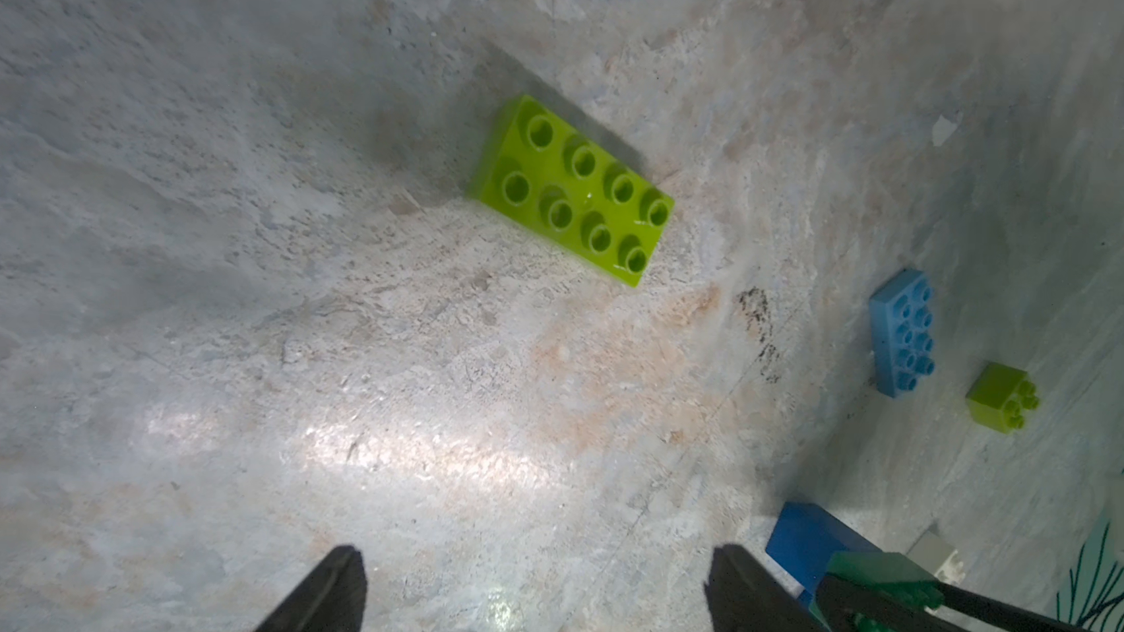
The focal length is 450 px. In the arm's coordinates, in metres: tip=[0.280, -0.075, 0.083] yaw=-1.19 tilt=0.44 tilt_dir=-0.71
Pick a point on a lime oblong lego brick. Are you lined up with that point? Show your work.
Lime oblong lego brick: at (551, 179)
Spot straight below the gripper: (456, 400)
Error right in the image: about 0.028 m
Error up in the image: about 0.074 m
Image right, in the arm's axes = (cos(yaw), sin(yaw)) = (cos(-1.19), sin(-1.19)) = (0.372, -0.928)
Image up, in the arm's axes = (-sin(yaw), cos(yaw)) = (0.928, 0.372)
Move = error right * image right + error up * image up = 0.028 * (0.372, -0.928) + 0.074 * (0.928, 0.372) = (0.079, 0.002) m
Goal = tip + move = (0.280, -0.075) + (0.079, 0.002) = (0.359, -0.073) m
Length of the move = sqrt(0.079^2 + 0.002^2) = 0.079 m
Lined up (within 0.02 m)? 0.079 >= 0.02, so no
